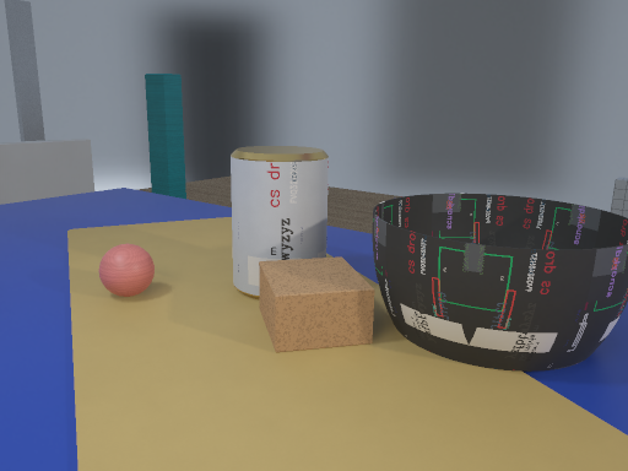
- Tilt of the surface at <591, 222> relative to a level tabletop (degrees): 88
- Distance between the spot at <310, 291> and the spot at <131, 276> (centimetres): 15
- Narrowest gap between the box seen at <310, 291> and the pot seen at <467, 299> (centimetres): 1
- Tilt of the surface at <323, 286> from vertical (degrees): 89
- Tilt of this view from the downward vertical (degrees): 76
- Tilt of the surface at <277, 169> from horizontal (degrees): 90
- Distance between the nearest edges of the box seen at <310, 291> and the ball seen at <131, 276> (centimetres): 9
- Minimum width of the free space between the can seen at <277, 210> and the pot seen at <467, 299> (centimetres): 4
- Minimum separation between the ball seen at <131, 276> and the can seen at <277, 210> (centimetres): 6
